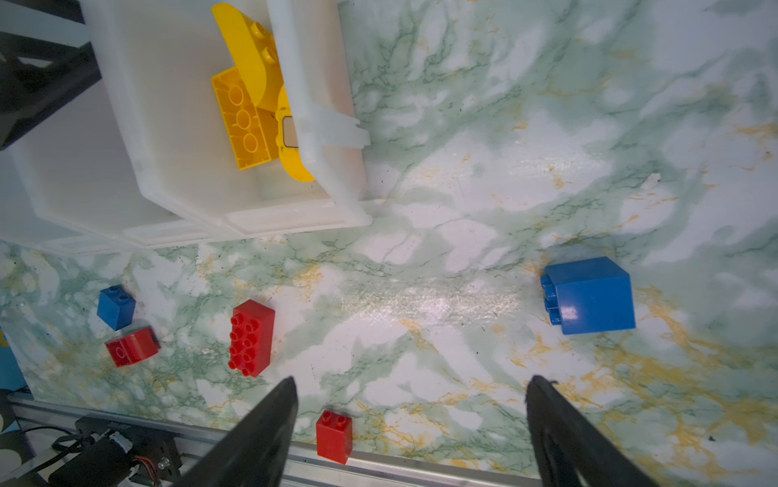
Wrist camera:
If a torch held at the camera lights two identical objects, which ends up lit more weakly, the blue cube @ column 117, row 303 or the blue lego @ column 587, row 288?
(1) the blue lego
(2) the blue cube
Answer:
2
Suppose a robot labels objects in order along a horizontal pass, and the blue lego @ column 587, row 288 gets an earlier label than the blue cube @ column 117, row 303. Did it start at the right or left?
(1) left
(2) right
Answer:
2
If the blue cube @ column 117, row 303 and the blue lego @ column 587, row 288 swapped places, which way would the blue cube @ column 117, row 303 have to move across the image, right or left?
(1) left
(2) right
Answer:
2
